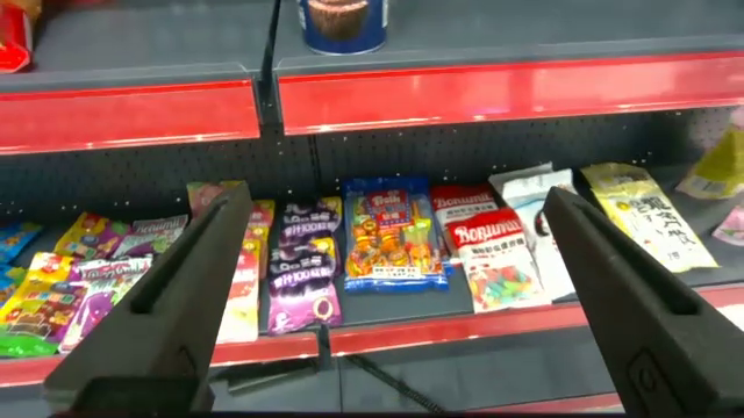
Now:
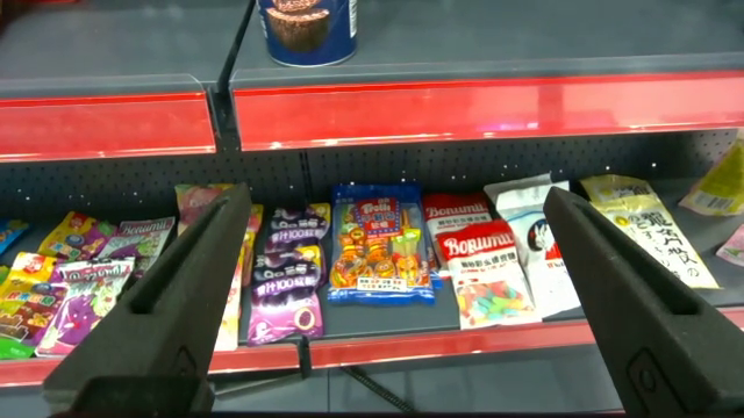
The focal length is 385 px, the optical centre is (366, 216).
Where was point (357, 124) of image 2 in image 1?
[392, 108]
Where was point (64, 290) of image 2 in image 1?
[83, 288]
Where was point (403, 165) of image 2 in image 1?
[412, 157]
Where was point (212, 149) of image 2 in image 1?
[255, 134]
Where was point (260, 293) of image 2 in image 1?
[278, 285]
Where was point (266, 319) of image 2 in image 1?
[286, 310]
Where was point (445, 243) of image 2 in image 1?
[456, 231]
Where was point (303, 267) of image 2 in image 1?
[318, 259]
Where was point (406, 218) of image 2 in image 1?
[416, 209]
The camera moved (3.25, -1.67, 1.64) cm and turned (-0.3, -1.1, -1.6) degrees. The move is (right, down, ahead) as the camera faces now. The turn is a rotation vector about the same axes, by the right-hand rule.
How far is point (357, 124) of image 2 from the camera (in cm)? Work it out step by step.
In image 1: (392, 108)
Lens distortion: small
Without the rotation = (392, 108) rotated by (0.3, 1.1, 1.6) degrees = (403, 107)
Disparity in x = 403 - 357 = 46 px
Pixels from centre = 403 - 366 = 37 px
Depth = (focal length · move right - pixels from centre · move ahead) / disparity = (385 · 3.25 - 37 · 1.64) / 46 = (1251.25 - 60.68) / 46 = 1190.57 / 46 = 25.9 cm
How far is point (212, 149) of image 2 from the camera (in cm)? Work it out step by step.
In image 1: (255, 134)
Lens distortion: small
Without the rotation = (255, 134) rotated by (0.3, 1.1, 1.6) degrees = (265, 129)
Disparity in x = 265 - 212 = 53 px
Pixels from centre = 265 - 366 = -101 px
Depth = (focal length · move right - pixels from centre · move ahead) / disparity = (385 · 3.25 - (-101) · 1.64) / 53 = (1251.25 - (-165.64)) / 53 = 1416.89 / 53 = 26.7 cm
